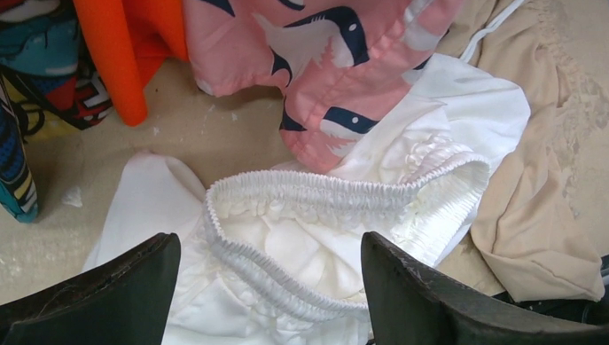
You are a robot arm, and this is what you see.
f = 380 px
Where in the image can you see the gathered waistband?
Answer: [334, 195]
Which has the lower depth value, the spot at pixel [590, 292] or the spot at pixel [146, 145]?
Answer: The spot at pixel [146, 145].
